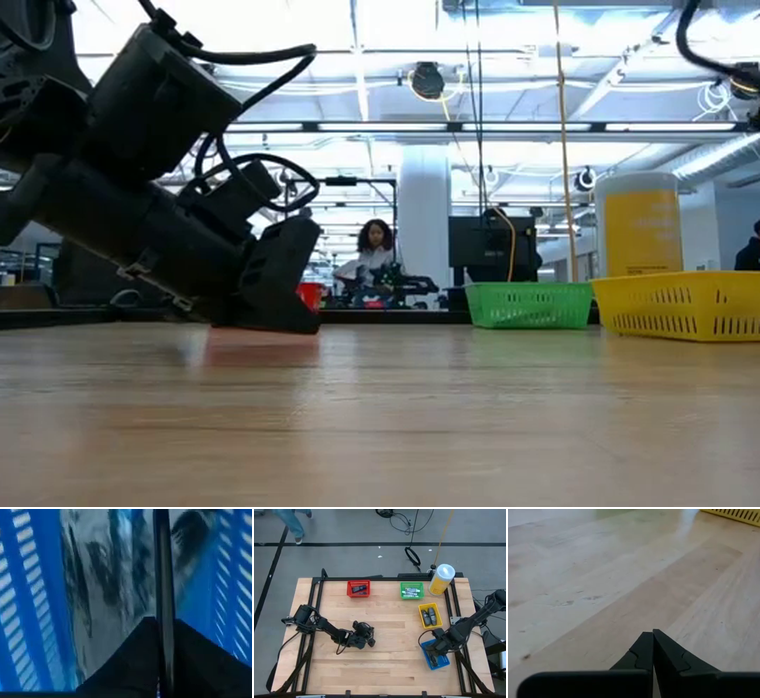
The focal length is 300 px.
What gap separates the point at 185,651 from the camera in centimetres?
8.1

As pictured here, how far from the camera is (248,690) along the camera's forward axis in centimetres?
6.0

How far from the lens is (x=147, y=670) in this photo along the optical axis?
0.070 metres

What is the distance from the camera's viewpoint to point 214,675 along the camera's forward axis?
2.64 inches

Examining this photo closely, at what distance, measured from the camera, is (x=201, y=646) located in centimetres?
8.2

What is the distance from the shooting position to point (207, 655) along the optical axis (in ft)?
0.252

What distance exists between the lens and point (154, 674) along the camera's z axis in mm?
69

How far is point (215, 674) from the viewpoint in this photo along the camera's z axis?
68 mm
